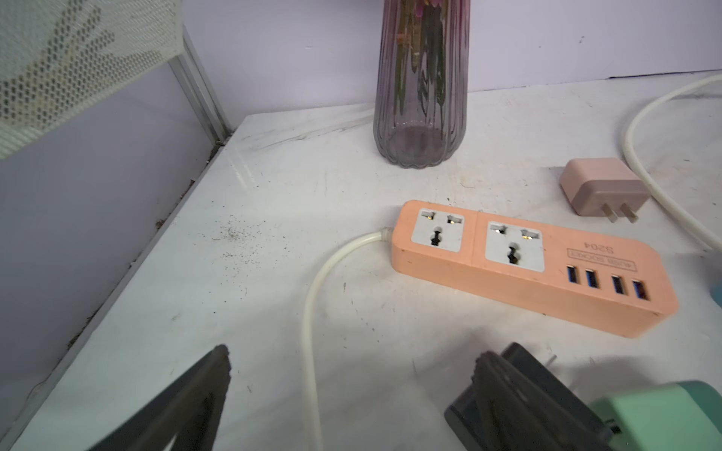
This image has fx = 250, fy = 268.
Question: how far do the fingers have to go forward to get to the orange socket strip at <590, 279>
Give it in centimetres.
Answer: Approximately 5.9 cm

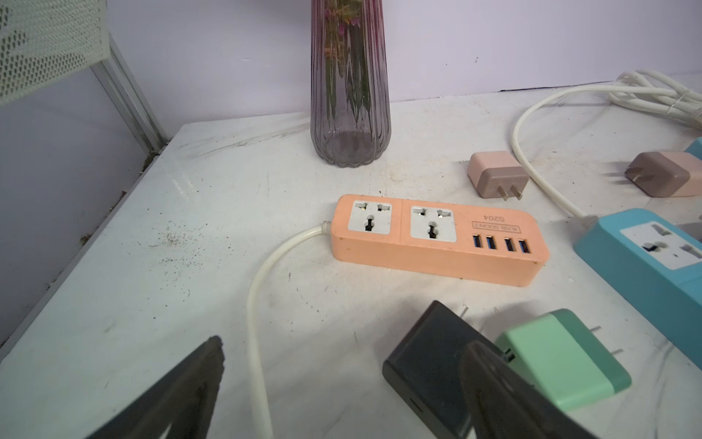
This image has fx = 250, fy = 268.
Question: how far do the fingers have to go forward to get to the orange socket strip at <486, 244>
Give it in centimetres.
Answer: Approximately 9.0 cm

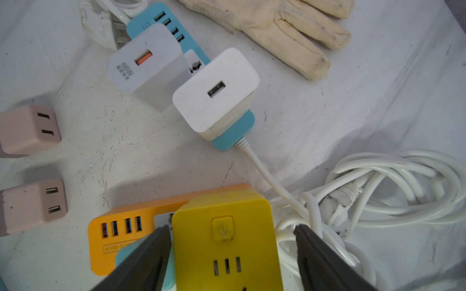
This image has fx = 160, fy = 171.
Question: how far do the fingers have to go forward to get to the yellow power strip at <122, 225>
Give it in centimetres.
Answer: Approximately 4.0 cm

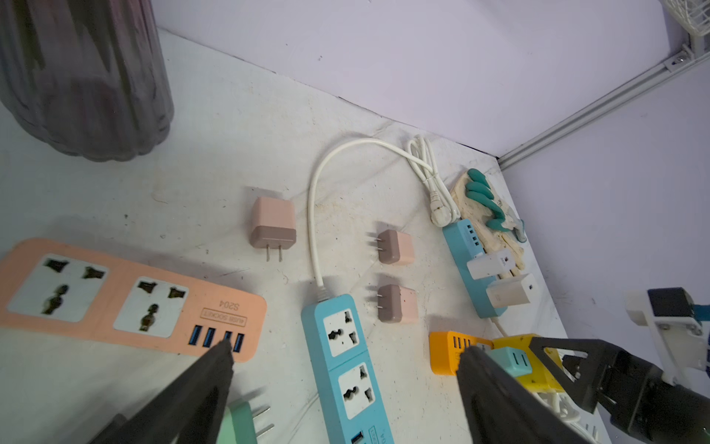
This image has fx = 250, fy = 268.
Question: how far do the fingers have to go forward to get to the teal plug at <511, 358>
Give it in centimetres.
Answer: Approximately 14.0 cm

